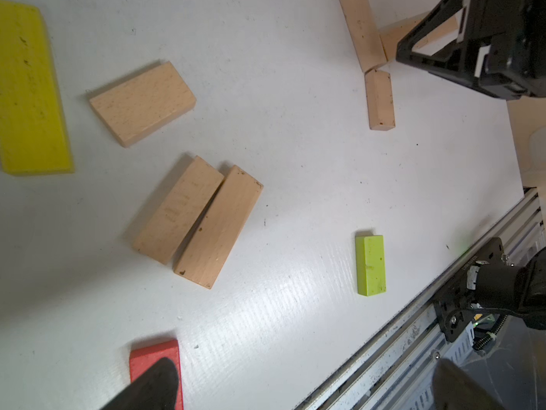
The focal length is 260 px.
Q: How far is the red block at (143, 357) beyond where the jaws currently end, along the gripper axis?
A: 2.0 inches more.
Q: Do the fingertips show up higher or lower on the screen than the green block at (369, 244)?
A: The fingertips are lower in the camera image.
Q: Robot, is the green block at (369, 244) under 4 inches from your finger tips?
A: no
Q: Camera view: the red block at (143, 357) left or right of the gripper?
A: Going by the photo, left.
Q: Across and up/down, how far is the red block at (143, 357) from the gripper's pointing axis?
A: The in-plane displacement from the gripper axis to the red block at (143, 357) amounts to 4.2 inches to the left and 2.4 inches down.
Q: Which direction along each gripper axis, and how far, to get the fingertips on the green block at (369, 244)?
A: Go 2.7 inches to the right, 2.1 inches down and 6.8 inches forward.
